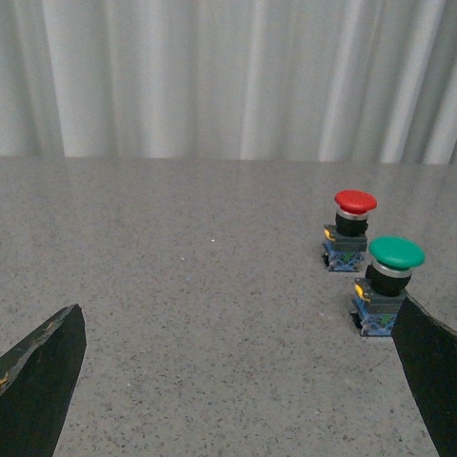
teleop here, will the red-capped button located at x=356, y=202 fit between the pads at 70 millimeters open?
Yes.
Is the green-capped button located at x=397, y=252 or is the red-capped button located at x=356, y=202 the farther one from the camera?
red-capped button
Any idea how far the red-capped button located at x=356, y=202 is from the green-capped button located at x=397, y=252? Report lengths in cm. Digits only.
8.8
